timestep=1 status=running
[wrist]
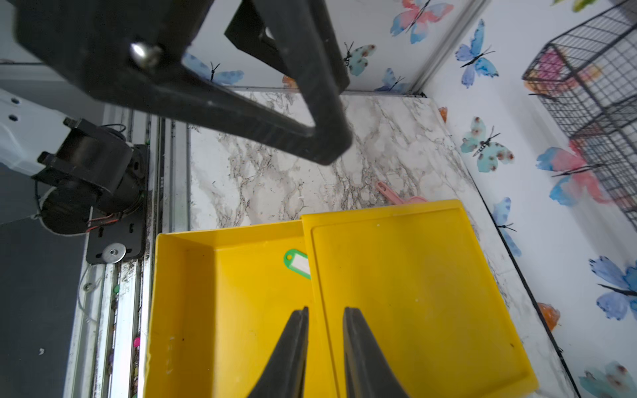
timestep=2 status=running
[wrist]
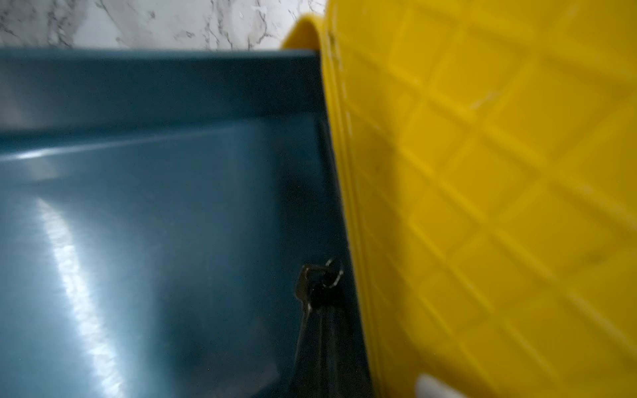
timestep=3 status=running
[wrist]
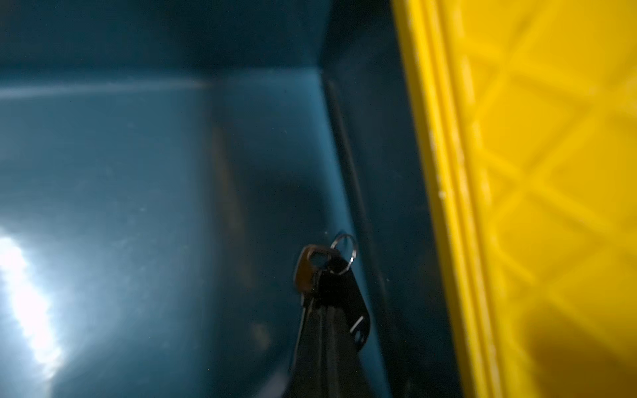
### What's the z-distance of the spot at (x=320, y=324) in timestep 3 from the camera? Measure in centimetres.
8.2

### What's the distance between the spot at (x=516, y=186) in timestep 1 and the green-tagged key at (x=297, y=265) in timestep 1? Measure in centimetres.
57.9

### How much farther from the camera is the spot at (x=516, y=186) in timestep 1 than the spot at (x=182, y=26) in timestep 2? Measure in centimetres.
37.6

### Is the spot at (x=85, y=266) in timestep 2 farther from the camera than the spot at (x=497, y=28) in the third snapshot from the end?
no

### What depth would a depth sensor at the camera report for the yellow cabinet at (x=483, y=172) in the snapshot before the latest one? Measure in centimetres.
4.8

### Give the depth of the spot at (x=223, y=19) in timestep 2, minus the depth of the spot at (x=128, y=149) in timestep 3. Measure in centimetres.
8.1

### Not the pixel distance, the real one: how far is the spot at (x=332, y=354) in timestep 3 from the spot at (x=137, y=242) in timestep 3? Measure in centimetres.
9.4

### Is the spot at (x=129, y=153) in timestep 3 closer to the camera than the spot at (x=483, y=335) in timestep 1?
yes

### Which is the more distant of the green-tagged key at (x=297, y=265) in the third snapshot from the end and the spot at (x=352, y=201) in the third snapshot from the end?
spot at (x=352, y=201) in the third snapshot from the end

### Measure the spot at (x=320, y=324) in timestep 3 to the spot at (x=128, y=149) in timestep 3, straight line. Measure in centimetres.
10.8

